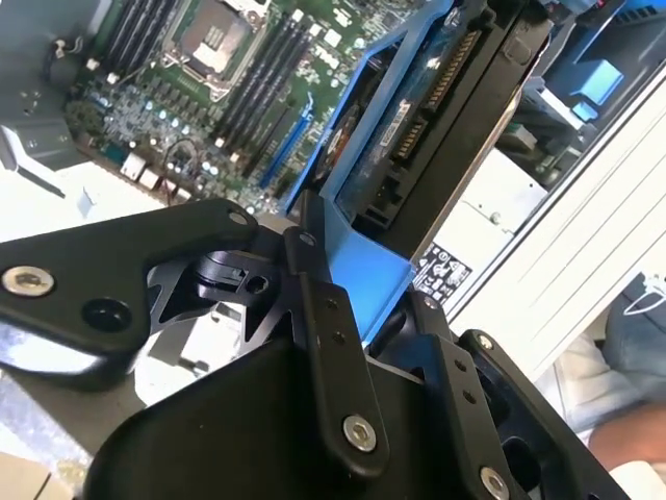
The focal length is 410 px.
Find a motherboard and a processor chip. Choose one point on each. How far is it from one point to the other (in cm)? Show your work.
Motherboard: at (202, 98), depth ≈ 42.2 cm
Processor chip: at (215, 33), depth ≈ 40.3 cm
Difference across the image ≈ 6.0 cm
Depth difference = 42.2 - 40.3 = 1.9 cm
Total distance = √(difference across the image² + depth difference²) = √(6.0² + 1.9²) = 6.3 cm
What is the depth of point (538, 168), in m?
0.35
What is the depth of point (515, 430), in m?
0.10
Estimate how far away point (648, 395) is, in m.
0.85
